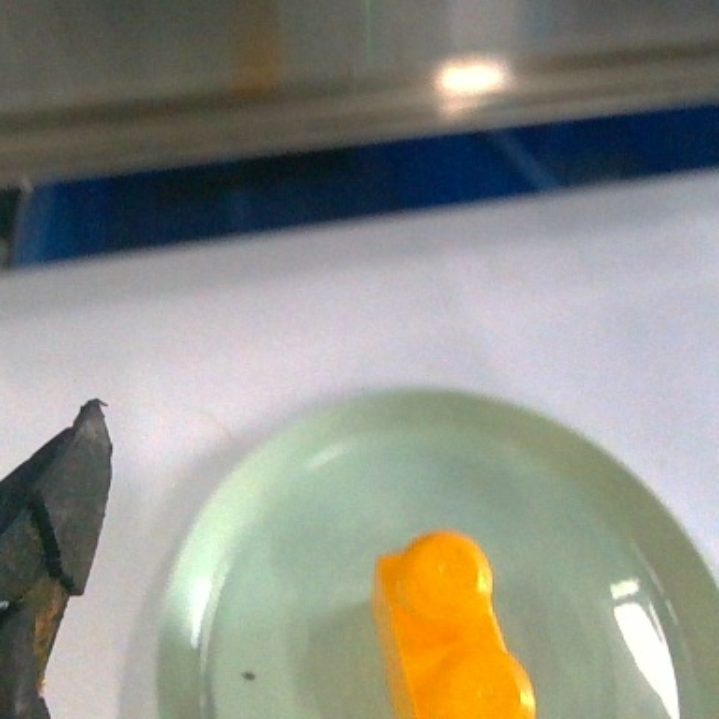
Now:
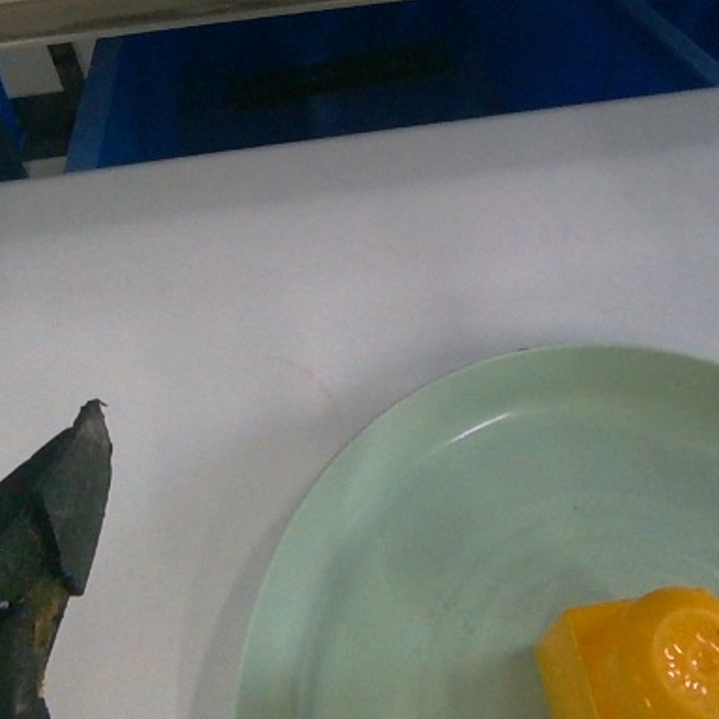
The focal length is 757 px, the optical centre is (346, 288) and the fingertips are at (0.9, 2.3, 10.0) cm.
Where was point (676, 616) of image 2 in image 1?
[435, 546]
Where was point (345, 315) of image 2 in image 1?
[248, 373]
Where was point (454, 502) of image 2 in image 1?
[319, 506]
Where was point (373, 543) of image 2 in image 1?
[258, 538]
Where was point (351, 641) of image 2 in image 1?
[241, 607]
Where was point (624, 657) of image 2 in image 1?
[405, 576]
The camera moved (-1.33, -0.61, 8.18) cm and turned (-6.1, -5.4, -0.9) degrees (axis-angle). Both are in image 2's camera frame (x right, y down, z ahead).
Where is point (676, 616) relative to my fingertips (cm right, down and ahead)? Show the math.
Same point in image 1: (435, 546)
Lens distortion: small
With the camera's turn undone = (435, 546) rotated by (6.1, 5.4, 0.9) degrees = (501, 464)
Shift in x = 501 - 676 = -175 px
Pixels from centre = 501 - 346 = 155 px
Depth = (focal length × move right - pixels from centre × move ahead) / shift = (757 × (-1.33) - 155 × 8.18) / (-175) = (-1006.81 - 1267.9) / (-175) = -2274.71 / (-175) = 13.0 cm
Right of the camera = (x - centre x) × depth / focal length = (676 - 346) × 13.0 / 757 = 5.7 cm
Down from the camera = (y - centre y) × depth / focal length = (616 - 288) × 13.0 / 757 = 5.6 cm
Offset = (right, down, depth) - fingertips = (5.7, 5.6, 13.0) - (0.9, 2.3, 10.0) = (4.8, 3.3, 3.0) cm
If I closed now, would that point be between the fingertips? no
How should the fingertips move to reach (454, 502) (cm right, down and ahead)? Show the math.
Same point in image 1: (319, 506)
Lens distortion: small
With the camera's turn undone = (319, 506) rotated by (6.1, 5.4, 0.9) degrees = (388, 421)
Shift in y = 421 - 502 = -81 px
Pixels from centre = 421 - 288 = 133 px
Depth = (focal length × move down - pixels from centre × move ahead) / shift = (757 × (-0.61) - 133 × 8.18) / (-81) = (-461.77 - 1087.94) / (-81) = -1549.71 / (-81) = 19.1 cm
Right of the camera = (x - centre x) × depth / focal length = (454 - 346) × 19.1 / 757 = 2.7 cm
Down from the camera = (y - centre y) × depth / focal length = (502 - 288) × 19.1 / 757 = 5.4 cm
Offset = (right, down, depth) - fingertips = (2.7, 5.4, 19.1) - (0.9, 2.3, 10.0) = (1.8, 3.1, 9.1) cm
If I closed now, would that point be between the fingertips? no
